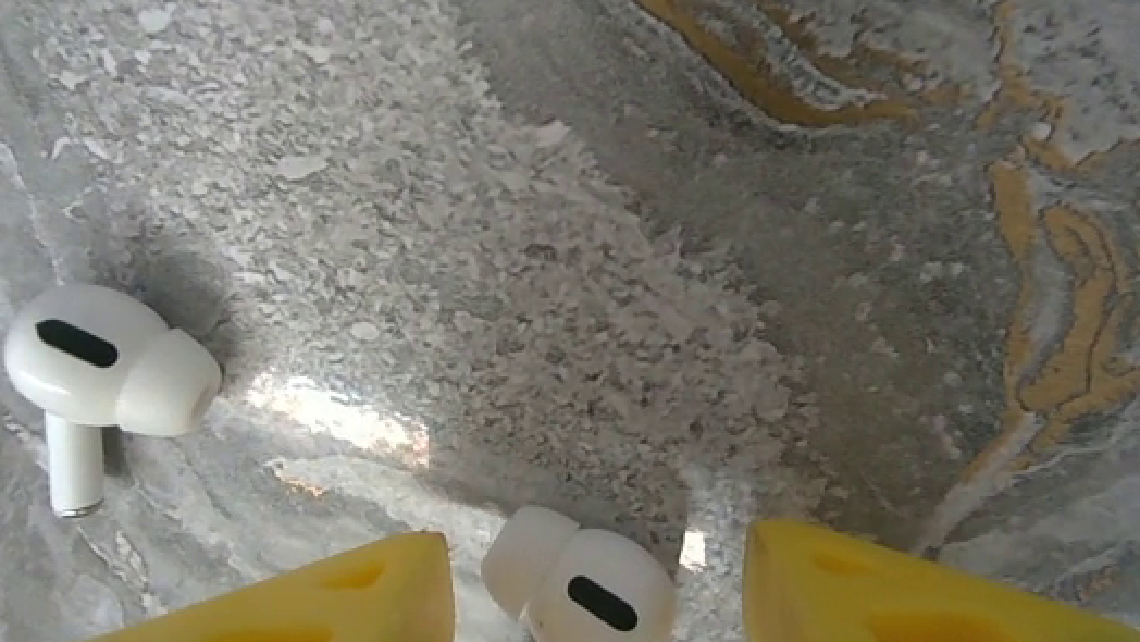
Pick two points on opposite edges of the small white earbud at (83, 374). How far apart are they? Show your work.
True span: about 1.8 cm
Opposite edges: (27, 305), (130, 431)
Span in pixels = sqrt((130 - 27)^2 + (431 - 305)^2) = 163 px
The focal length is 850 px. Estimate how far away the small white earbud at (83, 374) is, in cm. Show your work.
Distance from the camera = focal length * true span / span in pixels = 850 * 1.8 / 163 = 9.4 cm
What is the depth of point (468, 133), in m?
0.092
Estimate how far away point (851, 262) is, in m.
0.088
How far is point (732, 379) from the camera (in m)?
0.094
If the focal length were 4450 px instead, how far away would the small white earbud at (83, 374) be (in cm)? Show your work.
Distance from the camera = focal length * true span / span in pixels = 4450 * 1.8 / 163 = 49.1 cm
